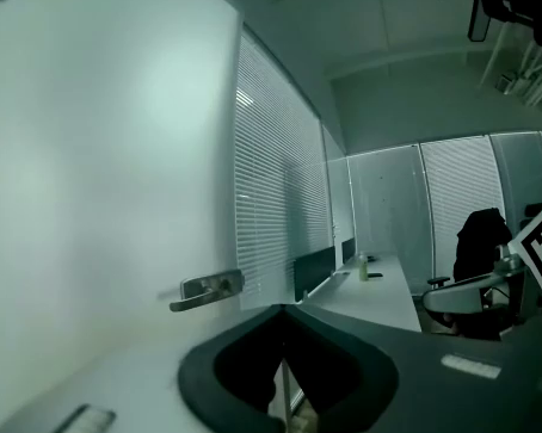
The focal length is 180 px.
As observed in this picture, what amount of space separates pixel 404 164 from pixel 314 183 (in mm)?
1909

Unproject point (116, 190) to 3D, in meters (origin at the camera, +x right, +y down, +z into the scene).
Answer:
(-0.350, -0.059, 0.338)

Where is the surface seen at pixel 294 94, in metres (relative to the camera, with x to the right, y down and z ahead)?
(0.171, -0.953, 1.238)

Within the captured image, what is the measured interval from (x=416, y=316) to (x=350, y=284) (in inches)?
22.72

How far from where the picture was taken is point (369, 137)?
2434 millimetres

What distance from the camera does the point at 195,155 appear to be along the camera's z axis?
523 millimetres

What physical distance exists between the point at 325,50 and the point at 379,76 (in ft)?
3.515

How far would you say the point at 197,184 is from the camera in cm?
52.9

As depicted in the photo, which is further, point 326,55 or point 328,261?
point 326,55

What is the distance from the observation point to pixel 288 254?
0.937 meters

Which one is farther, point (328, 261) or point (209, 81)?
point (328, 261)

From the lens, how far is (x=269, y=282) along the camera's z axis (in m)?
0.779

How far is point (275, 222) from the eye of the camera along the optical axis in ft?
2.846

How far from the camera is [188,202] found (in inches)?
19.59

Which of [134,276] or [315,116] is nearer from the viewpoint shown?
[134,276]

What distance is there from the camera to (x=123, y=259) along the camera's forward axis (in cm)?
34.1

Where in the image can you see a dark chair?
(484, 241)

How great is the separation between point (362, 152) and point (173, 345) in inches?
118.37
